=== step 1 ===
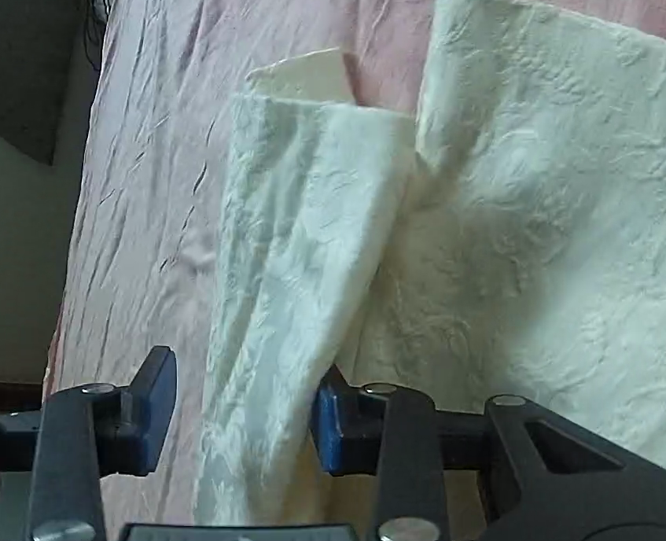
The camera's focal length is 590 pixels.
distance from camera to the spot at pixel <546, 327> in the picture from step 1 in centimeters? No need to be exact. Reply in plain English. The camera is 11 cm from the spot at pixel <546, 327> in the picture from step 1.
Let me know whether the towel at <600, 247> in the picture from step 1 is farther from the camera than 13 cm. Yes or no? No
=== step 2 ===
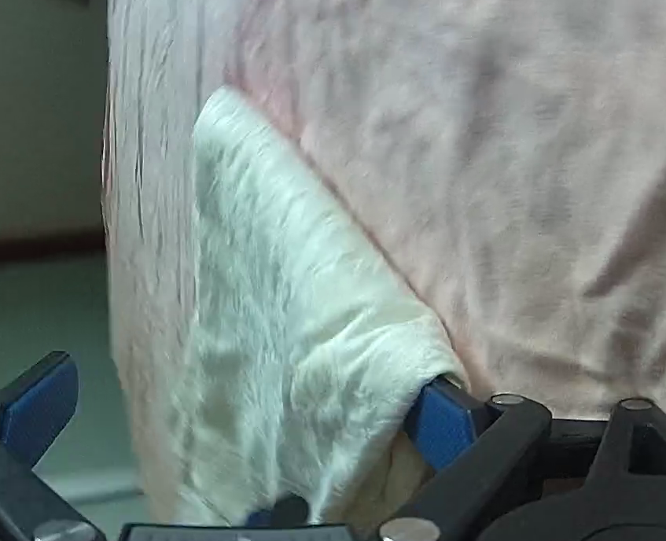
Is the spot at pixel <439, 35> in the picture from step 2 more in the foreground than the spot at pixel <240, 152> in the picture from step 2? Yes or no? Yes
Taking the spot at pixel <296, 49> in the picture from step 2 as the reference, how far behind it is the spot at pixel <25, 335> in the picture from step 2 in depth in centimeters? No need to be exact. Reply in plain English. Depth difference is 116 cm.
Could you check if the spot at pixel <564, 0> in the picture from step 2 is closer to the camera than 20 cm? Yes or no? Yes
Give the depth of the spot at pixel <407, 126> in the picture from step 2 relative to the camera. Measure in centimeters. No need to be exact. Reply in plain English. Its depth is about 14 cm.
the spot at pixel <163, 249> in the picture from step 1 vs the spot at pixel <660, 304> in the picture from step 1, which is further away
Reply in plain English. I think the spot at pixel <163, 249> in the picture from step 1.
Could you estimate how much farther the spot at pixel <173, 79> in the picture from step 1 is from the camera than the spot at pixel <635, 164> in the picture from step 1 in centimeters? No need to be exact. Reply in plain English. Around 23 cm deeper.
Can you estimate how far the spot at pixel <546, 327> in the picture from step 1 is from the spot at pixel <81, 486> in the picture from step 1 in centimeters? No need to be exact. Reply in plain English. Straight line: 9 cm.
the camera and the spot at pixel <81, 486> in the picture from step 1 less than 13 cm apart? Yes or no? Yes
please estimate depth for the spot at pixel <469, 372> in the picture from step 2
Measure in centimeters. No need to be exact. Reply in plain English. Maybe 12 cm.
